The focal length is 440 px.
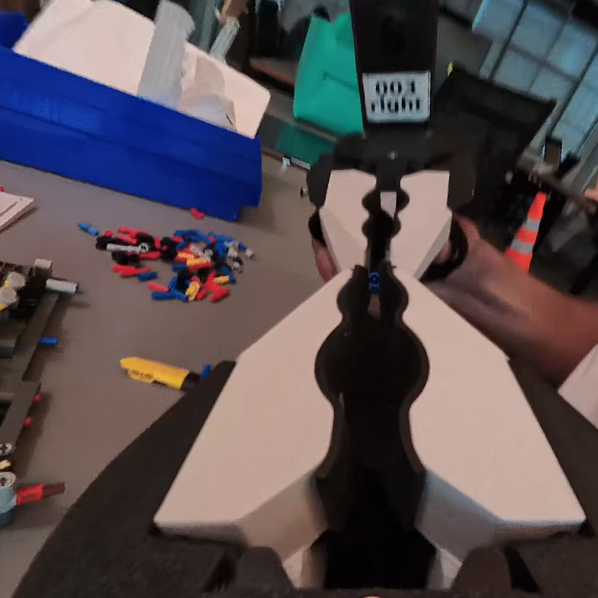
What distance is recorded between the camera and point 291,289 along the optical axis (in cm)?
44.5

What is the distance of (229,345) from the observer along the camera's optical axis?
34.3cm

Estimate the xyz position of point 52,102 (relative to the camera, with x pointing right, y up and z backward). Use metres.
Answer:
(-0.213, 0.176, -0.460)

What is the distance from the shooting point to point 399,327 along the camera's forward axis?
104 millimetres

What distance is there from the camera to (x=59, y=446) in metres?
0.239

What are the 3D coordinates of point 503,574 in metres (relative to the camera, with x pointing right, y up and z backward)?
(0.027, -0.037, -0.052)

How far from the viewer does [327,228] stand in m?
0.201

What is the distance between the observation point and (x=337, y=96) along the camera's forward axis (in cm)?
127.2

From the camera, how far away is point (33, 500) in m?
0.199

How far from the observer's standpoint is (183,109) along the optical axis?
20.18 inches

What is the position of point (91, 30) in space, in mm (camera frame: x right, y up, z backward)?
(-228, 311, -585)

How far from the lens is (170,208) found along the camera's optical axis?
520mm
